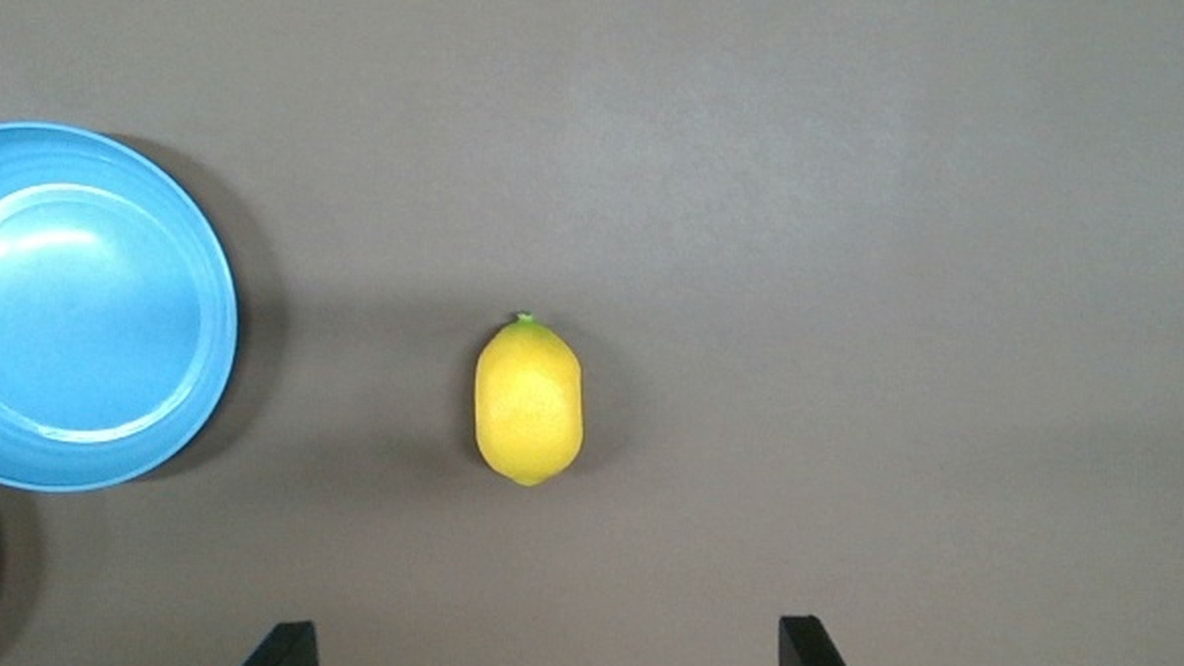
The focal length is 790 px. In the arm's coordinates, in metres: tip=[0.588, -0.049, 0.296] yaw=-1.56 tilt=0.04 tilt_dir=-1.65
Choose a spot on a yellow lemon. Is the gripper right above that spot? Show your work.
Yellow lemon: at (527, 403)
Where the gripper would land: (557, 402)
Gap right in the image ~ -0.015 m
Gap up in the image ~ 0.000 m
Image right, in the arm's axes = (cos(yaw), sin(yaw)) = (cos(-1.56), sin(-1.56)) = (0.011, -1.000)
Image up, in the arm's axes = (-sin(yaw), cos(yaw)) = (1.000, 0.011)
Move = gap right * image right + gap up * image up = -0.015 * (0.011, -1.000) + 0.000 * (1.000, 0.011) = (0.000, 0.015) m
Target = tip + move = (0.588, -0.049) + (0.000, 0.015) = (0.588, -0.034) m
Distance to move = sqrt(0.000**2 + 0.015**2) = 0.015 m
Lined up (within 0.02 m)? 0.015 < 0.02, so yes
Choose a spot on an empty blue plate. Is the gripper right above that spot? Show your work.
Empty blue plate: at (81, 308)
Where the gripper would land: (557, 402)
Gap right in the image ~ -0.263 m
Gap up in the image ~ 0.049 m
Image right, in the arm's axes = (cos(yaw), sin(yaw)) = (cos(-1.56), sin(-1.56)) = (0.011, -1.000)
Image up, in the arm's axes = (-sin(yaw), cos(yaw)) = (1.000, 0.011)
Move = gap right * image right + gap up * image up = -0.263 * (0.011, -1.000) + 0.049 * (1.000, 0.011) = (0.046, 0.264) m
Target = tip + move = (0.588, -0.049) + (0.046, 0.264) = (0.634, 0.215) m
Distance to move = sqrt(0.046**2 + 0.264**2) = 0.268 m
Lined up (within 0.02 m)? 0.268 >= 0.02, so no
